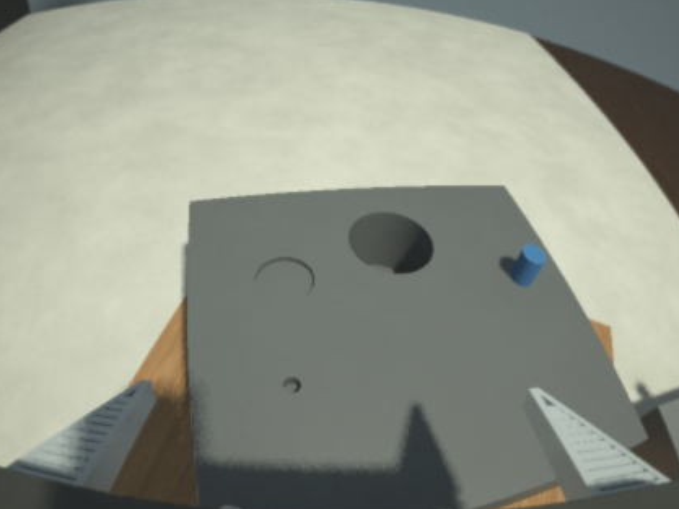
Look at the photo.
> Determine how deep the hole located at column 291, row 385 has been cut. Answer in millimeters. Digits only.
6
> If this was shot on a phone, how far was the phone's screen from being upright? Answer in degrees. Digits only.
46
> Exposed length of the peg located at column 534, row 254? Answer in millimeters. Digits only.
18
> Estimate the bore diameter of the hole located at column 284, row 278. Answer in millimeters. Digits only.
28
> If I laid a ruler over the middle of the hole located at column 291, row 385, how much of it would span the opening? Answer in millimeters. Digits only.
7
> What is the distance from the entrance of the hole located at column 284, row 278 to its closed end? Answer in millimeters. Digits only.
3
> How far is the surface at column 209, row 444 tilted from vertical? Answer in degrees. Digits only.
90
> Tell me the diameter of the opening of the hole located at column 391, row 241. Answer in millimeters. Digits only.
45
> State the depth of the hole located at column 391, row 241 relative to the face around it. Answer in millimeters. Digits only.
44
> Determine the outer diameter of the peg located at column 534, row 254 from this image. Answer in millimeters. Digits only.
14
